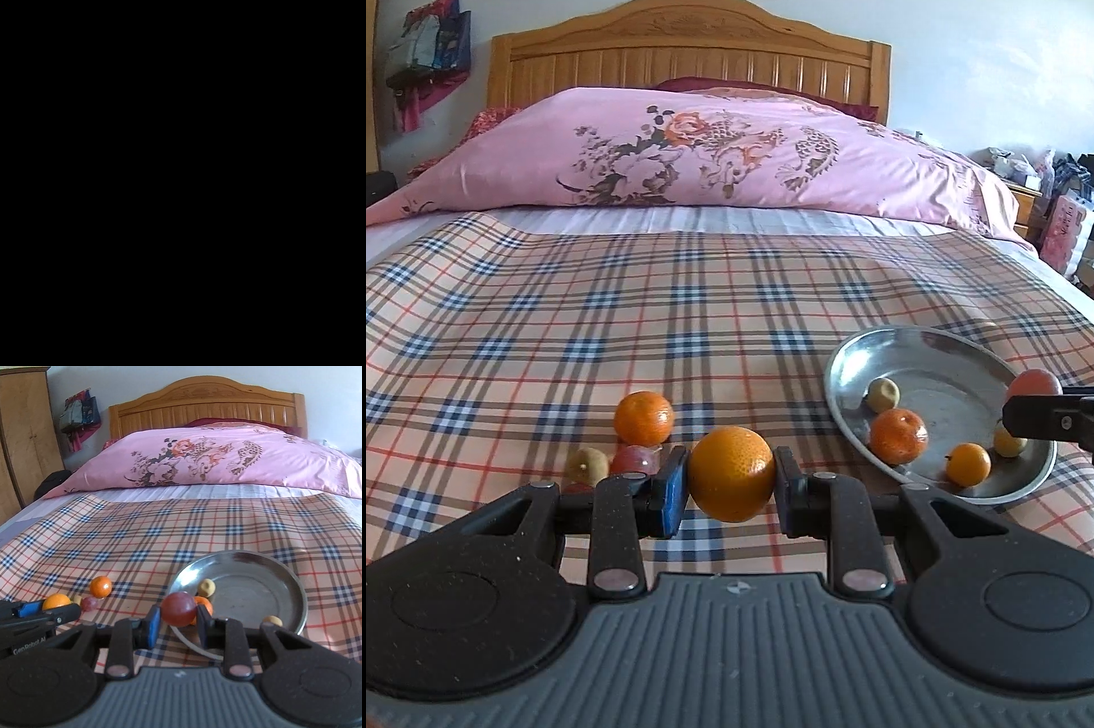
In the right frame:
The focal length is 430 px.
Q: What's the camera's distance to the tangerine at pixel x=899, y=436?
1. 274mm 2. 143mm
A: 1
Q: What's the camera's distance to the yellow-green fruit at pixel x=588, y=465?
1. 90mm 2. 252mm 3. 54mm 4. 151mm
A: 2
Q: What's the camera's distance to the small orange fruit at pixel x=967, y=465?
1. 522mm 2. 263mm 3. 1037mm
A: 2
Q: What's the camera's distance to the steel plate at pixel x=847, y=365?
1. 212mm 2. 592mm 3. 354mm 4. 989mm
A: 3
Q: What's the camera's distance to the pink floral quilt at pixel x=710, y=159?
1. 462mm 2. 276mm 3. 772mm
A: 3
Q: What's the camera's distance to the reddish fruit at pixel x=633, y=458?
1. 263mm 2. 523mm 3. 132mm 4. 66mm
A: 1
